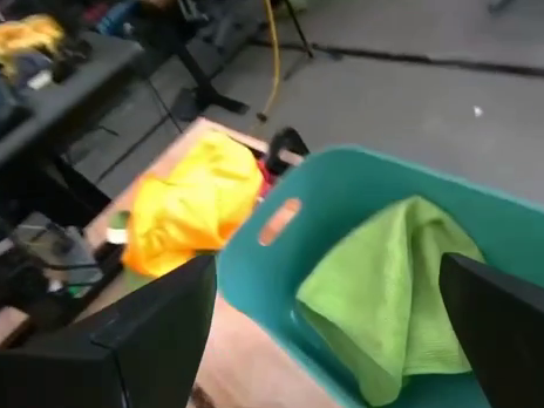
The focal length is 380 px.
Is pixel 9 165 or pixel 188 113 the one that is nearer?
pixel 9 165

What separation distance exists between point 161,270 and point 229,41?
3.022m

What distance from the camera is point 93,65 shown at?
0.940m

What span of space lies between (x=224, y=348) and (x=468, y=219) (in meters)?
0.301

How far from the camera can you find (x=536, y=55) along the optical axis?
166.8 centimetres

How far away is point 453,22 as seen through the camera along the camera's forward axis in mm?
2120

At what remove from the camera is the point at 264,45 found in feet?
10.135

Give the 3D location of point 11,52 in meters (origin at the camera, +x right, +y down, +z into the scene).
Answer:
(-0.745, -0.435, 1.137)

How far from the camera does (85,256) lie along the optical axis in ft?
2.162

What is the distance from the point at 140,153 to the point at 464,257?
2936 millimetres

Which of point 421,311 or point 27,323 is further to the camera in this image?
point 27,323

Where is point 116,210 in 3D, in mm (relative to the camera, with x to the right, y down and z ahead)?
(-294, 12, 745)

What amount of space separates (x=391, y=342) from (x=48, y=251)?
64.4cm

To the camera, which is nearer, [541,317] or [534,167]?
[541,317]

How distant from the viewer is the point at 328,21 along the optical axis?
2.826 m

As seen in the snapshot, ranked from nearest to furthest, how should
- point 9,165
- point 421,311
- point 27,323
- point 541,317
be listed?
point 541,317 → point 421,311 → point 27,323 → point 9,165

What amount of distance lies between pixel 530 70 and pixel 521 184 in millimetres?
669

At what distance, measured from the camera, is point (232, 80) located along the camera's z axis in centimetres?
294.4

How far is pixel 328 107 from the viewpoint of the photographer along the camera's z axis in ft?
7.122

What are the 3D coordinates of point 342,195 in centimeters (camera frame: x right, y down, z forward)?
(7.5, -0.9, 39.8)

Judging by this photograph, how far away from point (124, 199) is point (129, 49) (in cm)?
37.7

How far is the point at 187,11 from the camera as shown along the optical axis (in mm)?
2359

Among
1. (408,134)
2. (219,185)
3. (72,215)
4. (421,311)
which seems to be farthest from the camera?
(408,134)
